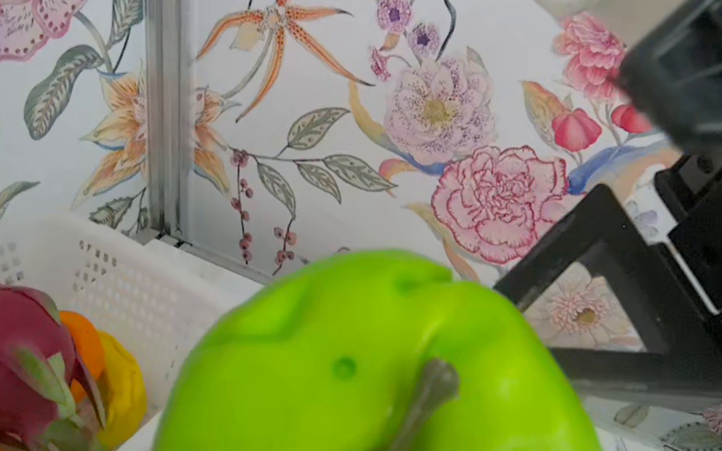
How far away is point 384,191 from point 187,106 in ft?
0.879

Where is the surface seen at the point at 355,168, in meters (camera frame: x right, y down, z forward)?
(-0.005, -0.063, 0.668)

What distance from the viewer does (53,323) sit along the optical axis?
412 millimetres

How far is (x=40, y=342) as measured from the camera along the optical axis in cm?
39.3

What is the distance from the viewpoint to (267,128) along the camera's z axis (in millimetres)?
695

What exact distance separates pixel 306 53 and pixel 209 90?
14.4 cm

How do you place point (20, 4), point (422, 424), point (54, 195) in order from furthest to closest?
point (54, 195) > point (20, 4) > point (422, 424)

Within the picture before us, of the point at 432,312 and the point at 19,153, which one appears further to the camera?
the point at 19,153

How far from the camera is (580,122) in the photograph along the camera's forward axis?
549mm

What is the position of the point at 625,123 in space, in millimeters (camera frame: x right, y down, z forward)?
(247, -90, 533)

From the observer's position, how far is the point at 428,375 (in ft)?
0.245

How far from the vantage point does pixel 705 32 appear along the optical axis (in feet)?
0.255

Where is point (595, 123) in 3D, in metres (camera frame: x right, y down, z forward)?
(0.223, -0.091, 0.543)

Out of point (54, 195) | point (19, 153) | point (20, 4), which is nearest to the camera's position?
point (20, 4)

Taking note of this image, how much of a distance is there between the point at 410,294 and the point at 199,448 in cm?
3.3

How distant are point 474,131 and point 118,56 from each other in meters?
0.400

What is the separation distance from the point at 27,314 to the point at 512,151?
43.8cm

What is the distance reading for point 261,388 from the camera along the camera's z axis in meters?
0.076

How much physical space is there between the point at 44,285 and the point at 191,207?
25.8 cm

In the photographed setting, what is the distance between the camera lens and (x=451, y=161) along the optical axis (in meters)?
0.617

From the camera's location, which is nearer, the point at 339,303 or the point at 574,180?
the point at 339,303

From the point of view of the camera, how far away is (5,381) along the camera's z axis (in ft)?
1.225

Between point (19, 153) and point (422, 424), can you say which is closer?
point (422, 424)
